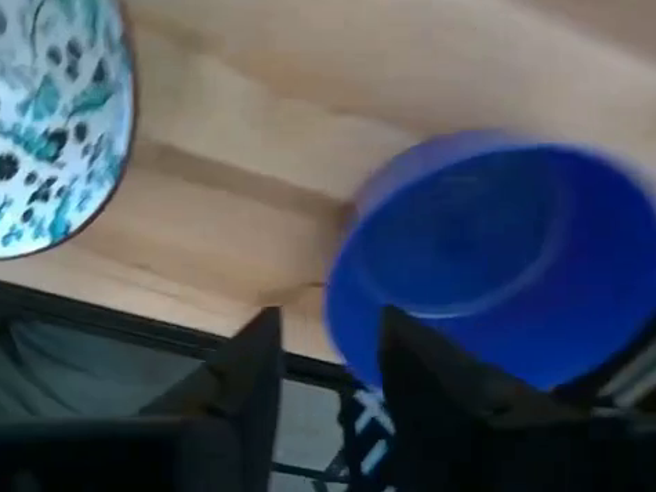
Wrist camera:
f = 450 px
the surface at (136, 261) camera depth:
6.5 inches
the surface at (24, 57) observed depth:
4.9 inches
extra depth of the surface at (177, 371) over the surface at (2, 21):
2.7 inches
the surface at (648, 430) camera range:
1.4 inches
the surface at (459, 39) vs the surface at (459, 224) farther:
the surface at (459, 224)
